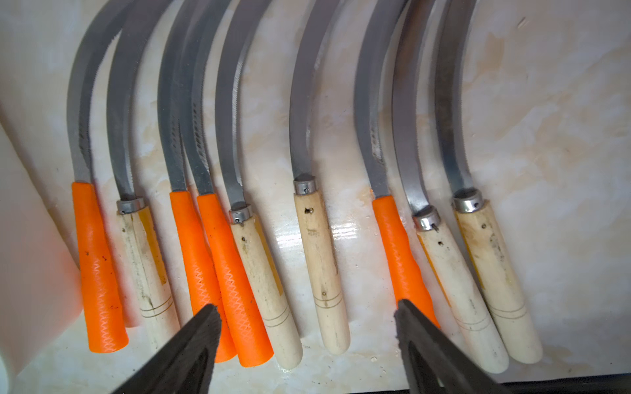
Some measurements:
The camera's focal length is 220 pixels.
| tool tip to the orange handle at pixel column 108, row 339 | 21.8 cm |
| forward gap from fingertips along the approach axis to the wooden handle at pixel column 502, row 292 | 4.9 cm |
| sideways offset of the wooden handle at pixel column 502, row 292 from fingertips | Right 13.8 cm |
